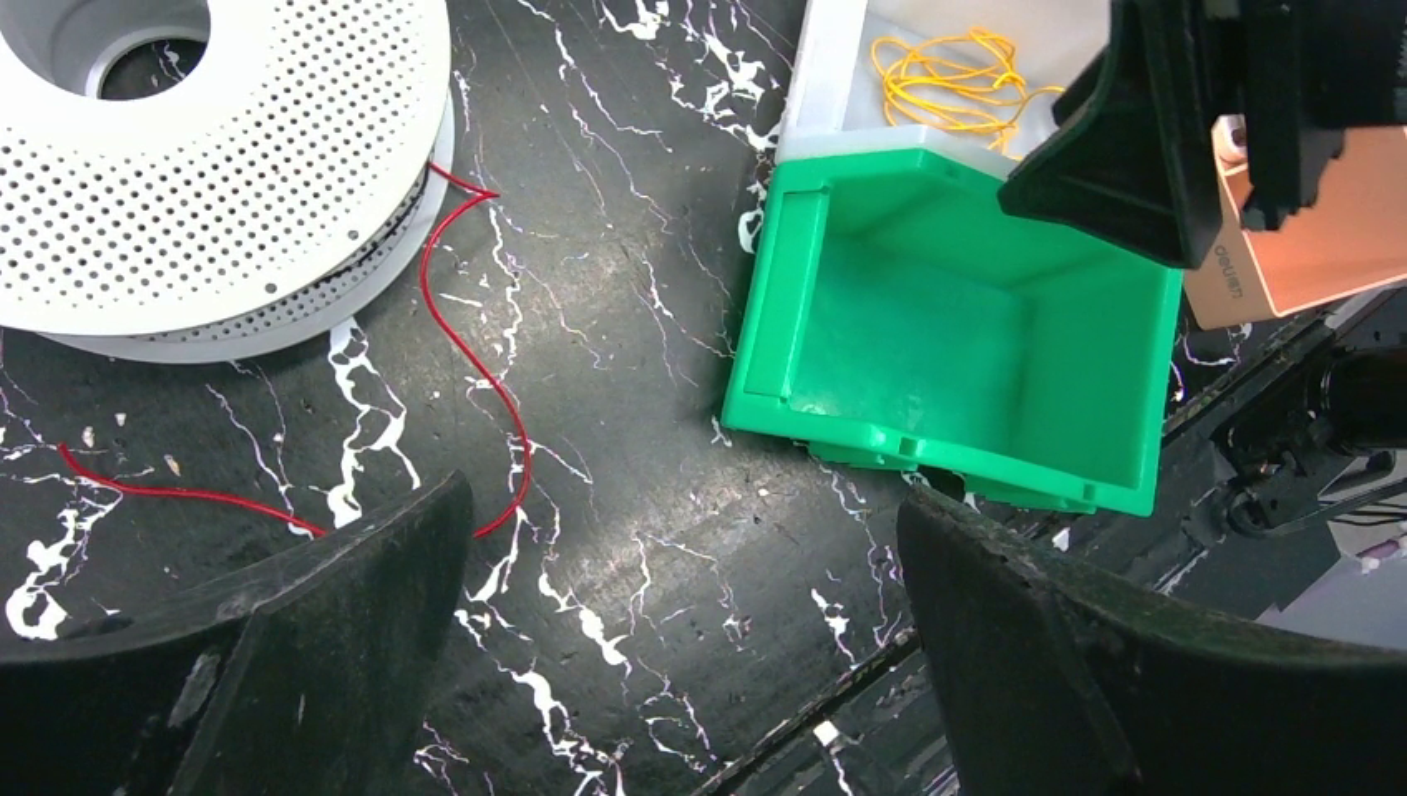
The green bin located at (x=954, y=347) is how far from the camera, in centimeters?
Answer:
37.1 centimeters
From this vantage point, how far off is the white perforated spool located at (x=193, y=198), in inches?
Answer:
8.6 inches
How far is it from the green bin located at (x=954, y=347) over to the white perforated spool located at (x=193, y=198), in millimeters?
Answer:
329 millimeters
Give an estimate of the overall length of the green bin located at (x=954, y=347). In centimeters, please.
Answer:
18.3 centimeters
